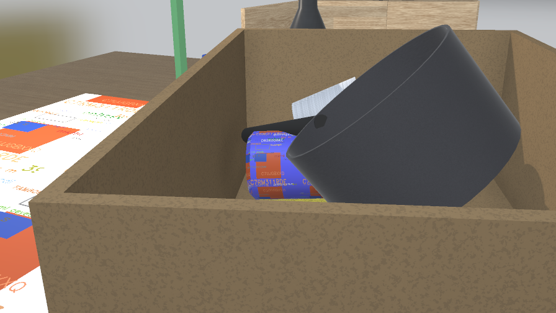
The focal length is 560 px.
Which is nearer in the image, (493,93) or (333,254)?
(333,254)

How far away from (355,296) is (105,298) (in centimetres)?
12.6

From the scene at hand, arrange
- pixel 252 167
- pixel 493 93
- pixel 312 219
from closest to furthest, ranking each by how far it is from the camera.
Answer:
1. pixel 312 219
2. pixel 493 93
3. pixel 252 167

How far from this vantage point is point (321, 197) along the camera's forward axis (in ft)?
2.243

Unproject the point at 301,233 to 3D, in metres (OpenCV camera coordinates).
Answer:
(0.011, 0.036, 0.258)

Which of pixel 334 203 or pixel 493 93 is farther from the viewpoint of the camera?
pixel 493 93

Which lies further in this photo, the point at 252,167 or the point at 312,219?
the point at 252,167

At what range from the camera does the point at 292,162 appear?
0.538 meters

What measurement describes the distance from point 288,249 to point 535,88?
531mm

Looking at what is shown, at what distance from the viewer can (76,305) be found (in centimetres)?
28.6

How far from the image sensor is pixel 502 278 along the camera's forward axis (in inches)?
10.08

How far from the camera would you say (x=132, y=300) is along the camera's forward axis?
28.1cm

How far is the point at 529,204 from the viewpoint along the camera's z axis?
2.249 ft

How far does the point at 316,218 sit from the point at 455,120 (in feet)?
0.834

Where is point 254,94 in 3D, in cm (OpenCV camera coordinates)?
(-3.6, -9.4, 84.6)

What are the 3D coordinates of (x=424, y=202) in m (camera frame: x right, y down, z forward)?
(0.125, 0.039, 0.475)

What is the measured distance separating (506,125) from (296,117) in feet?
1.006

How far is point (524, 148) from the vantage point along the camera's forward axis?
707 mm

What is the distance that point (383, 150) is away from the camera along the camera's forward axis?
46.4 centimetres

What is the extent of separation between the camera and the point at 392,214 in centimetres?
25.2

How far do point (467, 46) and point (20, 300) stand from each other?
2.136 ft

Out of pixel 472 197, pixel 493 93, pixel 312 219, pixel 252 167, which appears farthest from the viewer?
pixel 252 167

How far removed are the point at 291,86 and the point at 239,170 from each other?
150 millimetres
